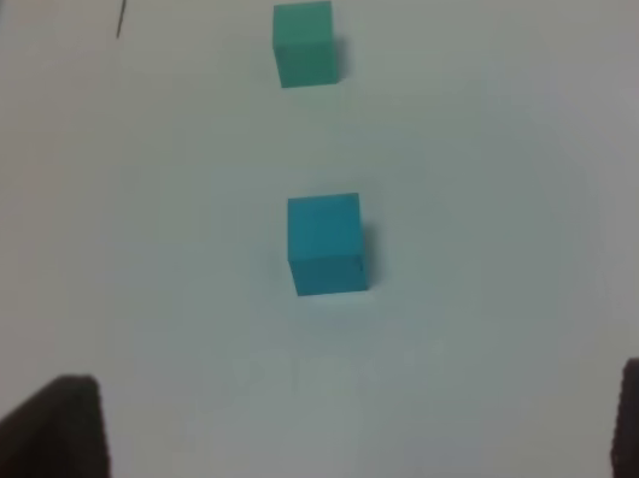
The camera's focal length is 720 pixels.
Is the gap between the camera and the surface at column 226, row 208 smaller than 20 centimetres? no
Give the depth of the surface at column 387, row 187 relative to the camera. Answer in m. 0.451 metres
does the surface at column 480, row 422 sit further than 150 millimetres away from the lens yes
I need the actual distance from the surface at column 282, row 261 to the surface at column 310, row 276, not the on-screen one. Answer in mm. 38 millimetres
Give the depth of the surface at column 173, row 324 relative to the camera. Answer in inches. 15.9 inches
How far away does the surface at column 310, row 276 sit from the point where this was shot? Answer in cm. 39.1 centimetres
